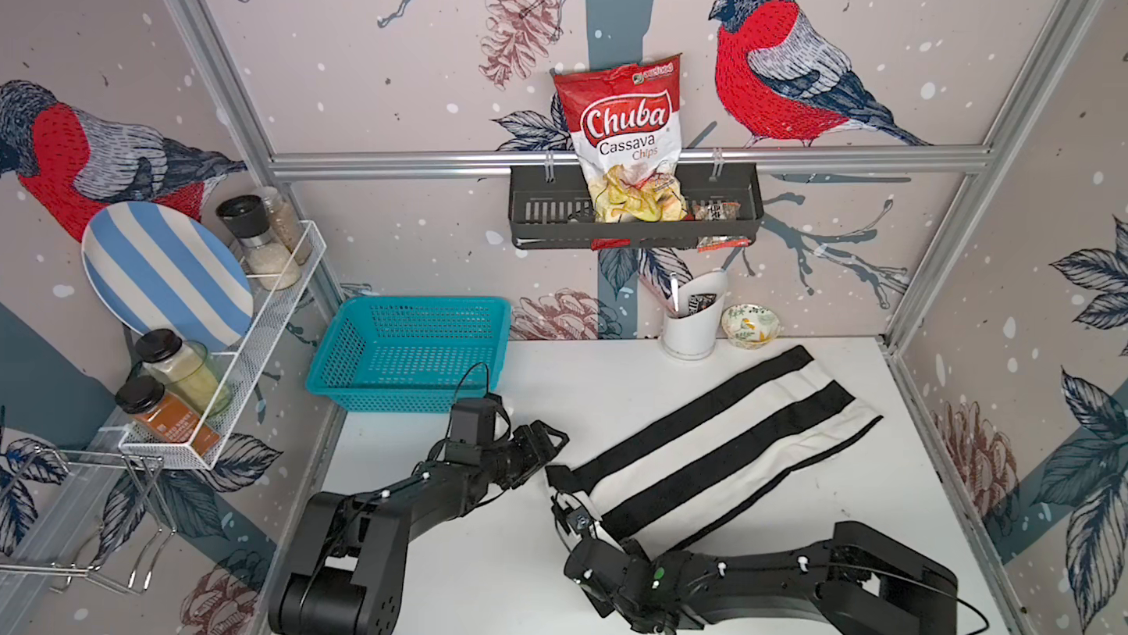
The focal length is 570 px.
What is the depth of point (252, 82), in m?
0.864
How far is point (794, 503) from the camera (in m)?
0.991
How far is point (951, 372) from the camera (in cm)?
110.0
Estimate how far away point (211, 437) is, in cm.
67.3
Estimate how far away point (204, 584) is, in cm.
82.0
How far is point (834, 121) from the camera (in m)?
0.935
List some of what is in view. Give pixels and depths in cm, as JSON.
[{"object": "black white striped pillowcase", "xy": [656, 483], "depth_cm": 100.2}, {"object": "red Chuba cassava chips bag", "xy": [624, 117], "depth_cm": 80.7}, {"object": "yellow spice jar", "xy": [184, 366], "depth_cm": 65.6}, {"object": "small floral ceramic bowl", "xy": [745, 324], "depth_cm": 126.0}, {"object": "blue white striped plate", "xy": [161, 269], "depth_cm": 72.8}, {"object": "clear glass spice shaker", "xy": [283, 220], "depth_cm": 86.5}]
